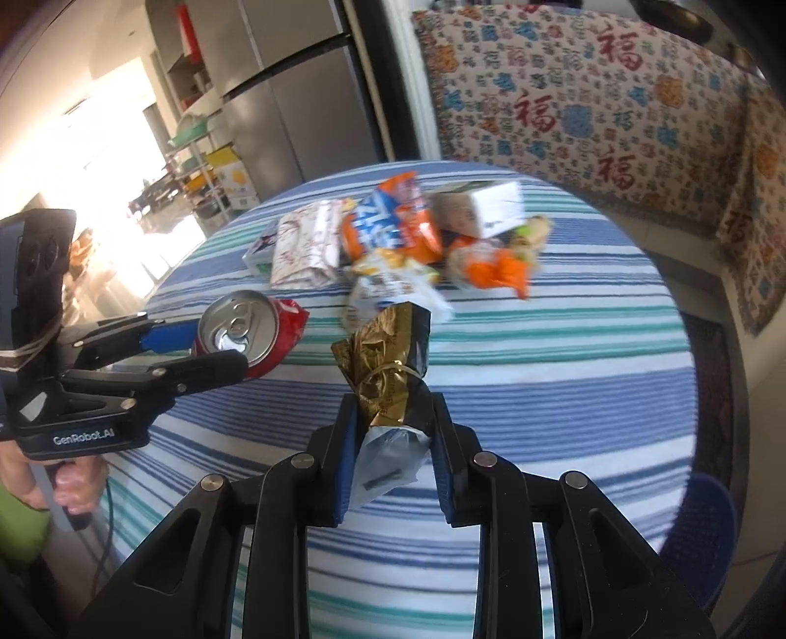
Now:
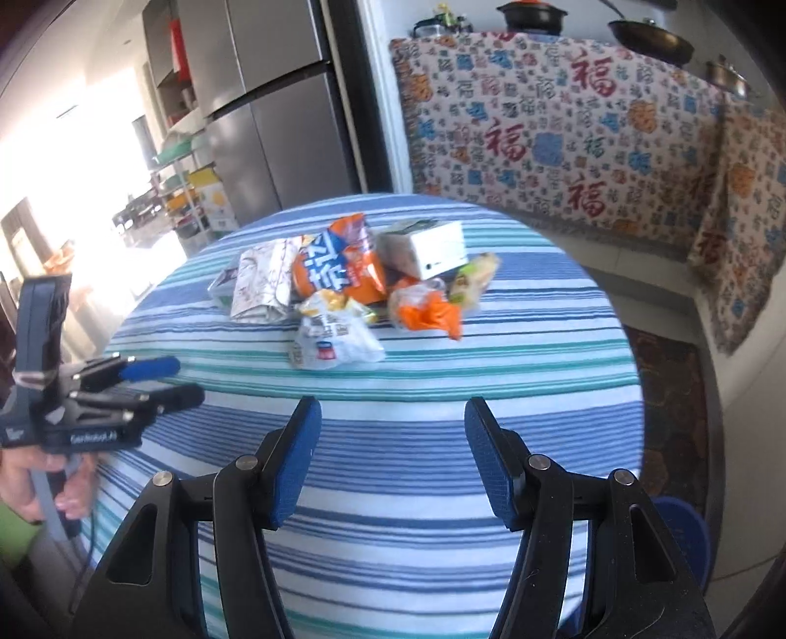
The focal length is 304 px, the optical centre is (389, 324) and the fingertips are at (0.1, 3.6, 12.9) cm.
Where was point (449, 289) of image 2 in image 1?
[510, 249]
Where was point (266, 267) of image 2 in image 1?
[311, 229]
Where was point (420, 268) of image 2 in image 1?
[480, 227]
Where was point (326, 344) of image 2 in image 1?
[388, 304]
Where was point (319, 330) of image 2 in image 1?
[380, 289]
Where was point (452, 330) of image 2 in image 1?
[521, 288]
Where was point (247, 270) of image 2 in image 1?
[288, 234]
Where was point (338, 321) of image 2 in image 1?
[401, 279]
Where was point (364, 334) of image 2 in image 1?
[431, 293]
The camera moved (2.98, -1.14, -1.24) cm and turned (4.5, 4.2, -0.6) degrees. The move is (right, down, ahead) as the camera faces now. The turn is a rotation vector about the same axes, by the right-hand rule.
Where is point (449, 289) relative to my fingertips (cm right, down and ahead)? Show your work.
Same point in image 1: (510, 249)
Lens distortion: too large to triangulate
Depth by eye ≈ 25.8 cm
Right of the camera = (x - centre x) × depth / focal length = (449 - 389) × 25.8 / 304 = 5.1 cm
Down from the camera = (y - centre y) × depth / focal length = (289 - 324) × 25.8 / 304 = -3.0 cm
Offset = (right, down, depth) - fingertips = (5.1, -3.0, 25.8) - (0.1, 3.6, 12.9) = (5.0, -6.6, 12.9) cm
Between the fingers? no
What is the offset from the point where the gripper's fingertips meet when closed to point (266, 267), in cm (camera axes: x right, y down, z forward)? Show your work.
Same point in image 1: (311, 229)
Lens distortion: too large to triangulate
Depth by eye ≈ 27.1 cm
Right of the camera ≈ -11.9 cm
Down from the camera ≈ -5.5 cm
Offset = (right, down, depth) - fingertips = (-11.9, -5.5, 27.1) - (0.1, 3.6, 12.9) = (-12.0, -9.1, 14.2) cm
Between the fingers? no
